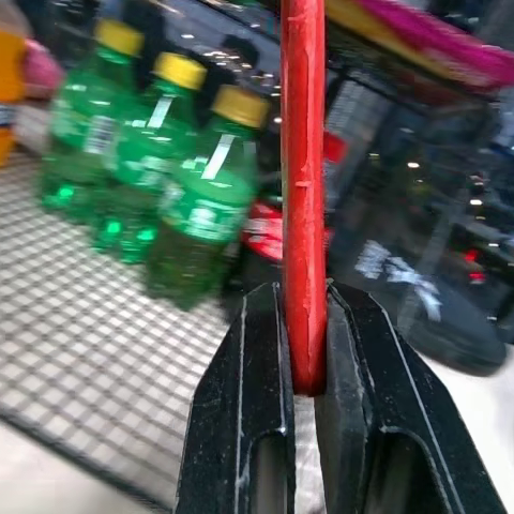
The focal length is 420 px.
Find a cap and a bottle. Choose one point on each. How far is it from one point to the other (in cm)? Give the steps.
Cap: pixel (240, 106), depth ≈ 26.1 cm
Bottle: pixel (209, 195), depth ≈ 26.8 cm
Gap in the image plane ≈ 5.8 cm
Depth gap = 26.8 - 26.1 = 0.7 cm
Distance = √(gap in the image plane² + depth gap²) = √(5.8² + 0.7²) = 5.8 cm
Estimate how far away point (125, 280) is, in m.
0.32
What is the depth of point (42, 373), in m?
0.21
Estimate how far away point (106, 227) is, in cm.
32.7
